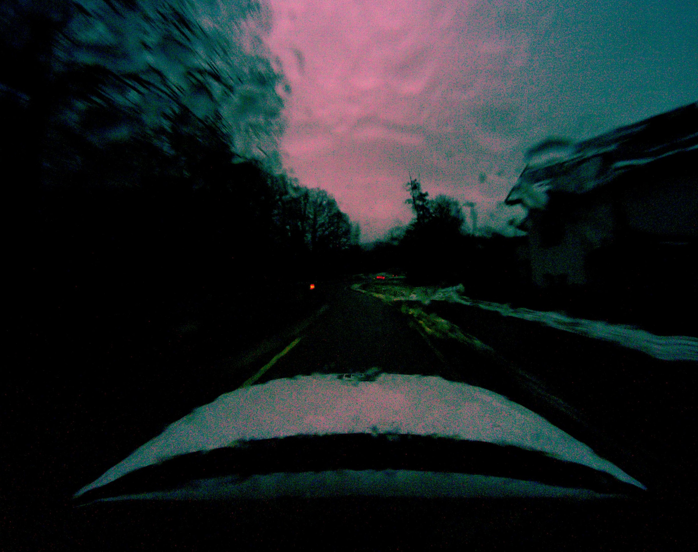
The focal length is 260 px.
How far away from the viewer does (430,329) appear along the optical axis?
7528 millimetres

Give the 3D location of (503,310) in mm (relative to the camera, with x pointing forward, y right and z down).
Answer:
(9935, 5682, 1371)

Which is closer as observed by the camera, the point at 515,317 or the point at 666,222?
the point at 515,317

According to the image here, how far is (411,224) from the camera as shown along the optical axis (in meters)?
34.8

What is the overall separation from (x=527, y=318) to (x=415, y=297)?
10.7 meters

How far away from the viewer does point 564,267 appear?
47.4ft

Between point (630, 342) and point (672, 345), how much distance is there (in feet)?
1.87

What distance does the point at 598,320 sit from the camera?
745cm

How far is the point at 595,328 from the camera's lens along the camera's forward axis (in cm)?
638

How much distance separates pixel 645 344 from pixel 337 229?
2764 inches

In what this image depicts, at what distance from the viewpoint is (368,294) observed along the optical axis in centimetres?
2354

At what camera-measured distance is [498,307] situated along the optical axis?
10825 mm

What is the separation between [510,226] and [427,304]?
1164cm

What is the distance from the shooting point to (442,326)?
23.8 feet

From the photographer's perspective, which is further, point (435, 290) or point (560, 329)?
point (435, 290)

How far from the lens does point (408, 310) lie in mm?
11962

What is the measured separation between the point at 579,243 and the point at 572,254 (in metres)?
0.67

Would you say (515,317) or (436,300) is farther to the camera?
(436,300)

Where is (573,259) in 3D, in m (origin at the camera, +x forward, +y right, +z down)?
(13.78, 11.57, -0.79)

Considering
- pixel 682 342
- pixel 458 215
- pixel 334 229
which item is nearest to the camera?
pixel 682 342

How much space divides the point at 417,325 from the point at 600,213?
38.6ft

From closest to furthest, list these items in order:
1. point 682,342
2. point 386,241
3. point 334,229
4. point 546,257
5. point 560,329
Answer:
point 682,342
point 560,329
point 546,257
point 386,241
point 334,229

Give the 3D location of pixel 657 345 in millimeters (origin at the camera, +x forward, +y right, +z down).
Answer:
(5016, 5830, 1340)
